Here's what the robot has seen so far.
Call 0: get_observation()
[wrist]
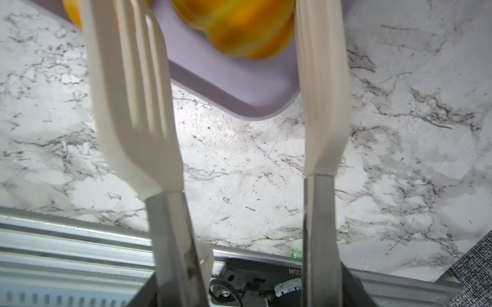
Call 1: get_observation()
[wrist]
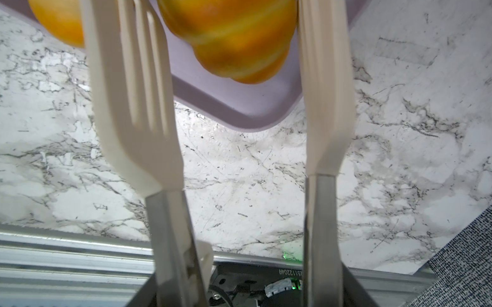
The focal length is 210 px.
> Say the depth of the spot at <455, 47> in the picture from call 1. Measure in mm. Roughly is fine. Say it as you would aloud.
One hundred fifty-six millimetres
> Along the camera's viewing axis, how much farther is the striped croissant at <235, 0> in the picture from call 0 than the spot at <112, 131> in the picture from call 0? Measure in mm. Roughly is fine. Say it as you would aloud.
Twenty-six millimetres
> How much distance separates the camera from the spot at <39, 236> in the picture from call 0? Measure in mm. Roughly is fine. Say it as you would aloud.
Two hundred eleven millimetres
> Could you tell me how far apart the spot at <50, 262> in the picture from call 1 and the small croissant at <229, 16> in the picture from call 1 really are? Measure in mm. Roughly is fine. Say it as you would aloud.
Two hundred sixty-two millimetres
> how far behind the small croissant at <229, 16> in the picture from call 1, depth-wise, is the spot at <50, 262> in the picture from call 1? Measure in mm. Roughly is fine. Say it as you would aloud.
One hundred thirty millimetres
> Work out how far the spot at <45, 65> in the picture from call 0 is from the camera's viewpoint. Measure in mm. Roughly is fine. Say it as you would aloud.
One hundred thirty-nine millimetres
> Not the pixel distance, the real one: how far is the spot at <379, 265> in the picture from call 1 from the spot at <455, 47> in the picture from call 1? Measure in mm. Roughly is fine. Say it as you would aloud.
Two hundred ninety-two millimetres
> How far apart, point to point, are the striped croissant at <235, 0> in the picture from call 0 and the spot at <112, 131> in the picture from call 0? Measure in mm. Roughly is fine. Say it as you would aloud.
Seventy-one millimetres
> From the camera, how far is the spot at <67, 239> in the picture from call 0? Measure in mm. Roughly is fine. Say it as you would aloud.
Two hundred eighteen millimetres
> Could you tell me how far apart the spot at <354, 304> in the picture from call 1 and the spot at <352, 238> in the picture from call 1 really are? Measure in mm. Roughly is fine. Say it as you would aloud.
Two hundred thirty-nine millimetres
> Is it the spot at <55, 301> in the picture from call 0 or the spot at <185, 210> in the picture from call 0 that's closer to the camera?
The spot at <185, 210> in the picture from call 0
